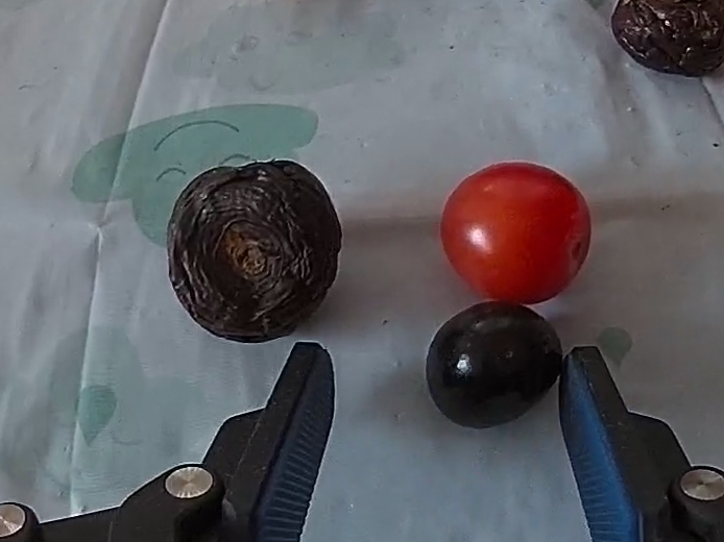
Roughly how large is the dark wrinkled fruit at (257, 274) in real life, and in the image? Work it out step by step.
Physical span: about 3.5 cm
Endpoints: (247, 164), (263, 340)
Span in the image = sqrt((263 - 247)^2 + (340 - 164)^2) = 177 px
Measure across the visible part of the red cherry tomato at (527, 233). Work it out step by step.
Physical span: about 3.0 cm
Endpoints: (441, 233), (589, 233)
Span in the image = 589 - 441 = 148 px
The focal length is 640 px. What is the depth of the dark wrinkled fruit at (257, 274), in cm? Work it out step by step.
Distance from the camera = focal length * physical span / span in the image = 640 * 3.5 / 177 = 12.7 cm
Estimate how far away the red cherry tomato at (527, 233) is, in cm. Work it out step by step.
Distance from the camera = focal length * physical span / span in the image = 640 * 3.0 / 148 = 13.0 cm
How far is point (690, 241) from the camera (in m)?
0.149
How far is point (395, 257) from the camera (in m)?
0.147
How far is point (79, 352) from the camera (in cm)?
13.2
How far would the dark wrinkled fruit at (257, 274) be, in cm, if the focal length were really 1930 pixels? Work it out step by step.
Distance from the camera = focal length * physical span / span in the image = 1930 * 3.5 / 177 = 38.2 cm
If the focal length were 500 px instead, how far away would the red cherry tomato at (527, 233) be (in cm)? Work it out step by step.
Distance from the camera = focal length * physical span / span in the image = 500 * 3.0 / 148 = 10.1 cm
